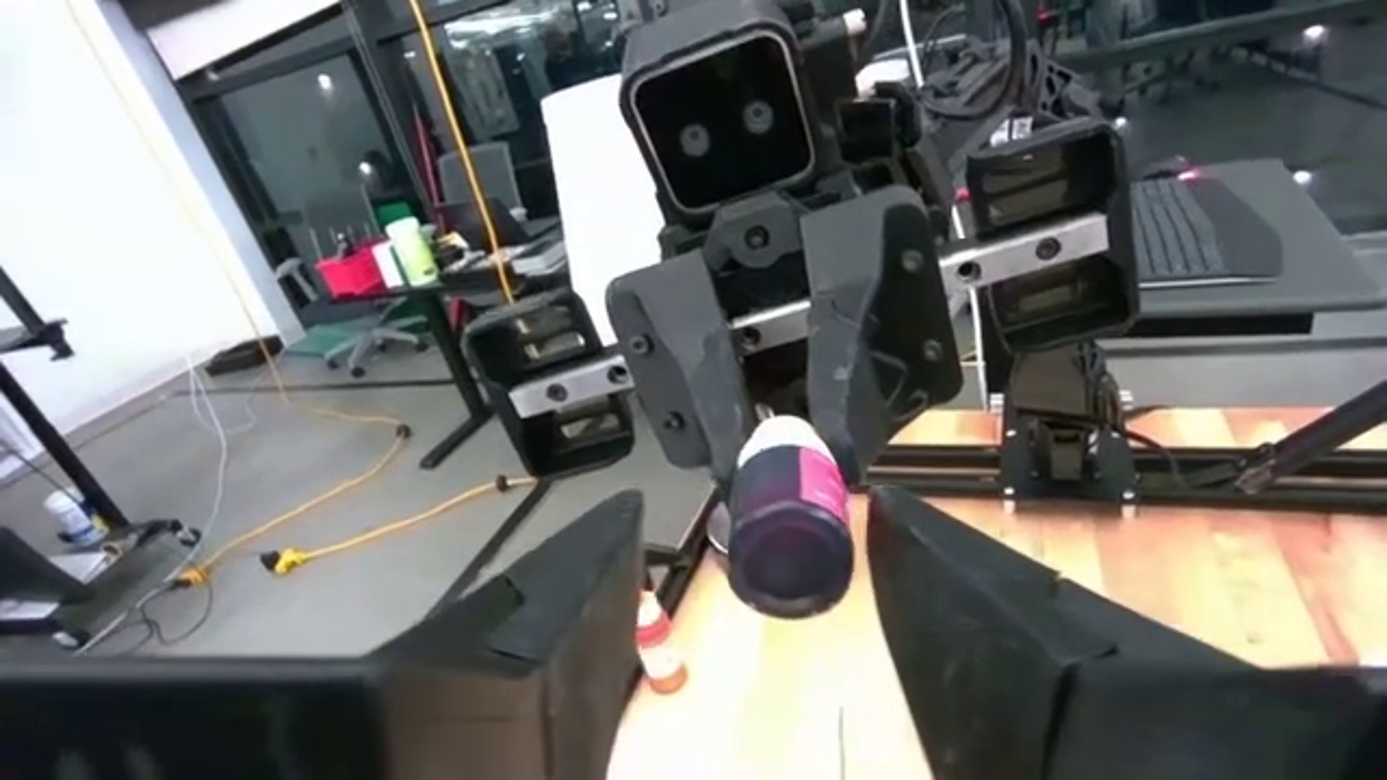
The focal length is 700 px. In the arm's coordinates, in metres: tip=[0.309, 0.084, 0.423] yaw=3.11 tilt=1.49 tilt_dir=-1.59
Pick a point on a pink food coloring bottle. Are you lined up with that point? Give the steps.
Pink food coloring bottle: at (785, 521)
Going straight down, the gripper lands at: (765, 519)
Error right in the image ≈ 0.003 m
Error up in the image ≈ -0.009 m
Image right, in the arm's axes = (cos(yaw), sin(yaw)) = (cos(3.11), sin(3.11)) = (-1.000, 0.032)
Image up, in the arm's axes = (-sin(yaw), cos(yaw)) = (-0.032, -1.000)
Move = error right * image right + error up * image up = 0.003 * (-1.000, 0.032) + (-0.009) * (-0.032, -1.000) = (-0.003, 0.009) m
Target = tip + move = (0.309, 0.084) + (-0.003, 0.009) = (0.306, 0.093) m
Distance to move = sqrt((-0.003)^2 + 0.009^2) = 0.009 m
Lined up (within 0.02 m)? 0.009 < 0.02, so yes
